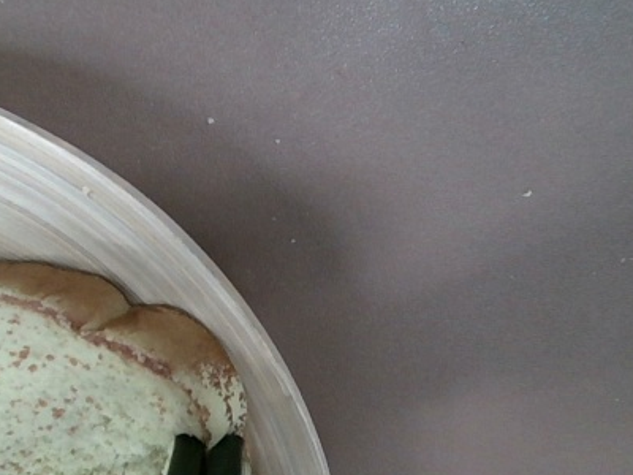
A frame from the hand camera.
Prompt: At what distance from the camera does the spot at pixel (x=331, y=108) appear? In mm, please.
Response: Maybe 174 mm.

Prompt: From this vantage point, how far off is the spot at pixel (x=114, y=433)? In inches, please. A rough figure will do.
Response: About 6 in from the camera.

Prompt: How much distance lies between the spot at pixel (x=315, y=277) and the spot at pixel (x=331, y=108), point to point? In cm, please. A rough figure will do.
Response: I'd say 5 cm.

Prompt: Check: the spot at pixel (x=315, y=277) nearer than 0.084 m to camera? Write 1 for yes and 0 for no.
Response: 0

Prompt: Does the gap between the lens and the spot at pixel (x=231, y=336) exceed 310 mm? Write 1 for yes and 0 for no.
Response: 0

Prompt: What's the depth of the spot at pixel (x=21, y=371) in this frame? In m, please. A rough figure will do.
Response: Roughly 0.15 m.

